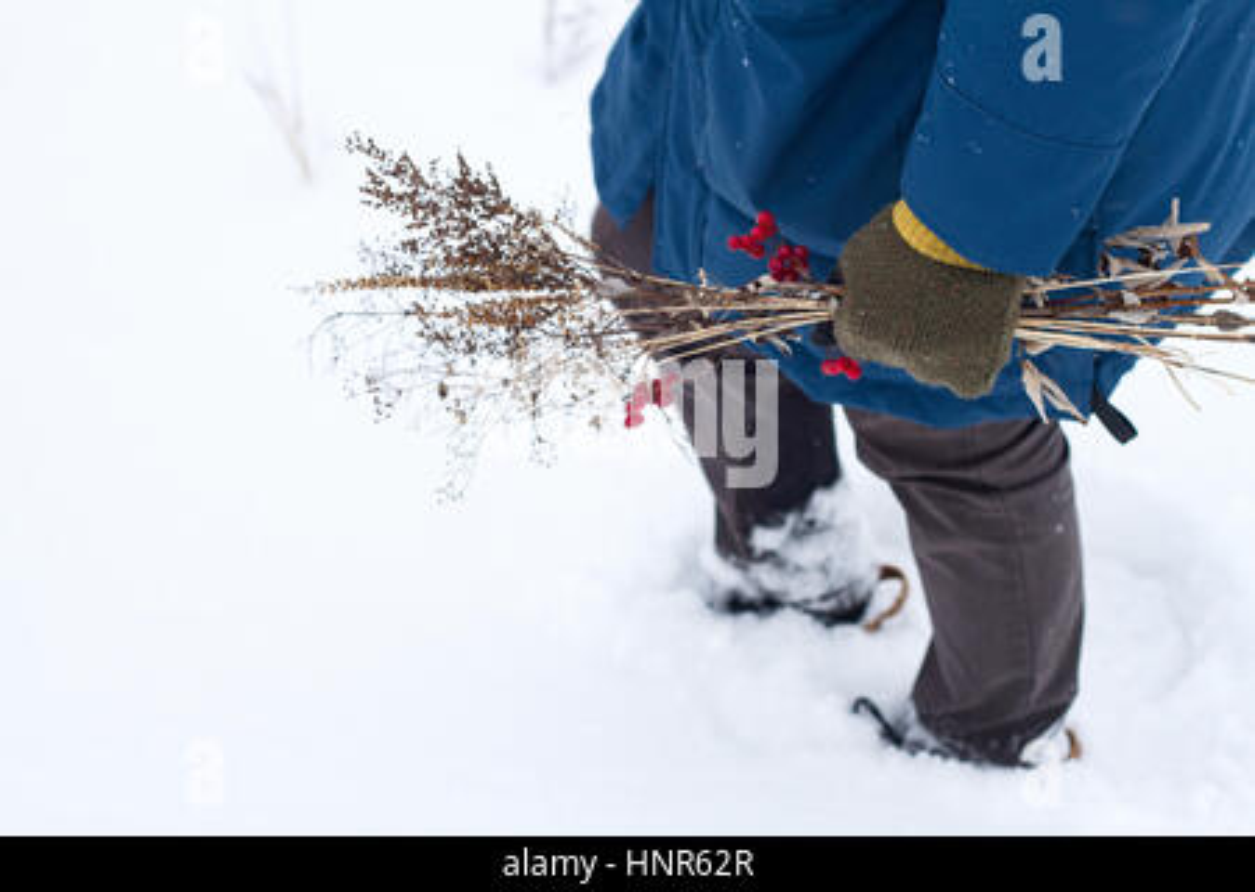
The range from the camera to the knitted glove at column 924, row 308 is 78.5 cm.
Relative to the camera, the grey trousers at column 952, row 533 sits at a depth of 100.7 cm.
The direct distance between the knitted glove at column 924, row 308 and the spot at column 1027, row 767 works out to 54.4 cm.
The estimated depth of the spot at column 983, row 667 from the camera is 107.1 cm.
Looking at the spot at column 402, row 455 and the spot at column 1027, row 767, the camera sits closer to the spot at column 1027, row 767.
